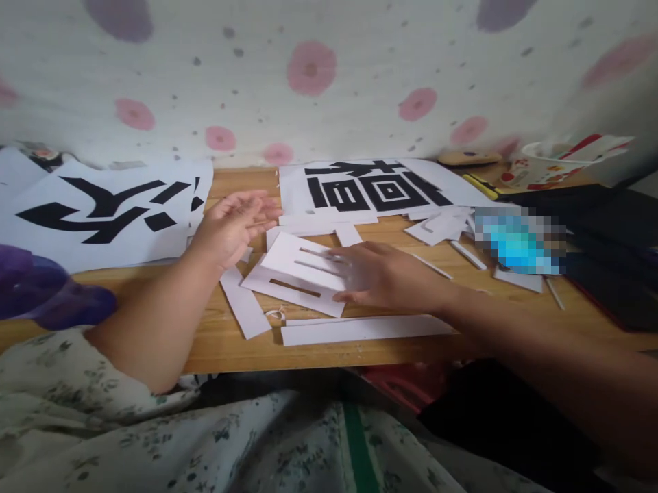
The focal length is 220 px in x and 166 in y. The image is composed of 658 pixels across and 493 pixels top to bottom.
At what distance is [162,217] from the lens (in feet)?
1.210

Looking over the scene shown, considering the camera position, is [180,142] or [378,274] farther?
[180,142]

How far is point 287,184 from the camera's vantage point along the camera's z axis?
50.2 centimetres

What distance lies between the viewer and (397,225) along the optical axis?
427mm

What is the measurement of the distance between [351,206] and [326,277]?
261 mm

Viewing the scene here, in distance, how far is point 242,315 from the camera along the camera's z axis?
0.845ft

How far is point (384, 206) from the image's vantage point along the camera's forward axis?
462mm

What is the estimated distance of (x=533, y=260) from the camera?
0.380m

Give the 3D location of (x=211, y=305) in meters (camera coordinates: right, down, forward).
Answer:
(-0.157, 0.105, 0.268)

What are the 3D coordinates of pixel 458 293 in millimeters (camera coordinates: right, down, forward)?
(118, 59, 226)

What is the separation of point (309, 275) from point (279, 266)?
0.038m

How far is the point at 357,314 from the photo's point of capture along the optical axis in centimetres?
28.2

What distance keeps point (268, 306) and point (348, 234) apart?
0.674ft

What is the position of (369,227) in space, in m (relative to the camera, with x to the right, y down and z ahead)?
(0.070, -0.046, 0.413)

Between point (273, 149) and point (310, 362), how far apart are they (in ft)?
1.907

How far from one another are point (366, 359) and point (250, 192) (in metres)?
0.288

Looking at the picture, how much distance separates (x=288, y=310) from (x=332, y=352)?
78 millimetres

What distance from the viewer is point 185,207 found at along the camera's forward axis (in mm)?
400

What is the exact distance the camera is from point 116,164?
46.1 centimetres
